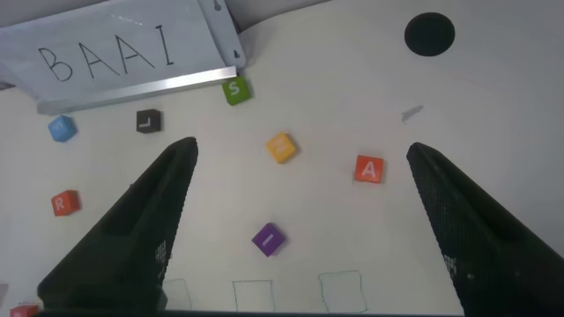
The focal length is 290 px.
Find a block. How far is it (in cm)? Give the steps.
Pixel: (235, 89)
Opposite edges: (224, 94), (247, 86)
Size in the image = sqrt((247 - 224)^2 + (94 - 86)^2) = 24 px
Physical size: about 3.2 cm
Distance from the camera = focal length * physical size / size in the image = 290 * 3.2 / 24 = 38.7 cm
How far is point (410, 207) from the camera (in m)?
0.337
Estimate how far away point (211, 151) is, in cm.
39.5
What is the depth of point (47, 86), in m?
0.414
